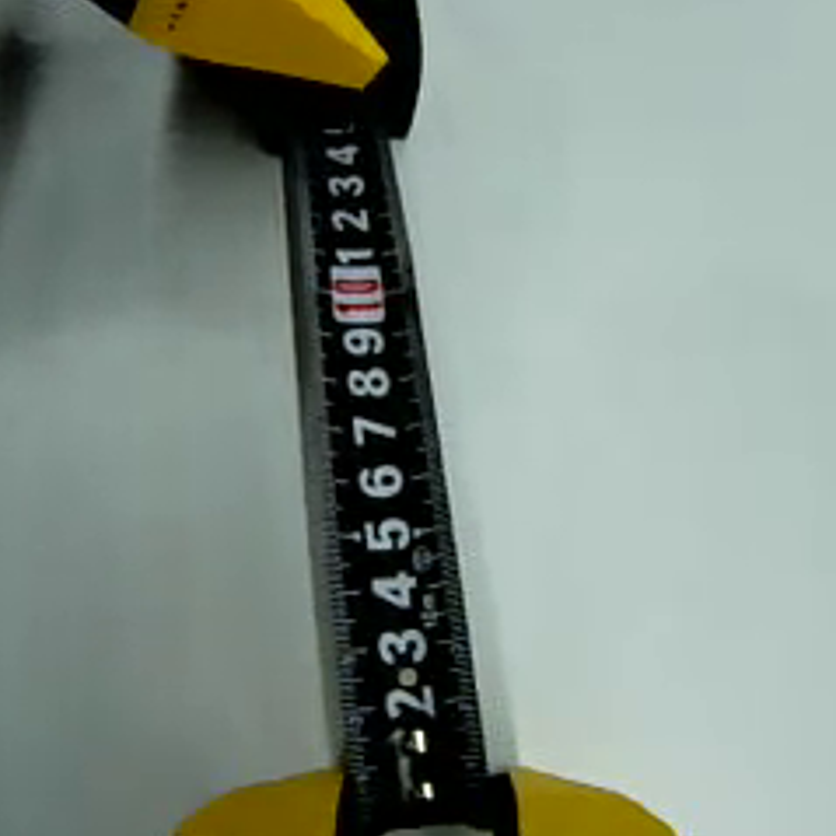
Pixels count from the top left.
Find the true width of the black tape measure at x=414, y=764.
a: 2.1 centimeters b: 7.2 centimeters c: 3.9 centimeters
a
What distance is the black tape measure at x=414, y=764 from the camera at?
a: 2.7 centimeters b: 5.3 centimeters c: 10.4 centimeters d: 1.4 centimeters
c
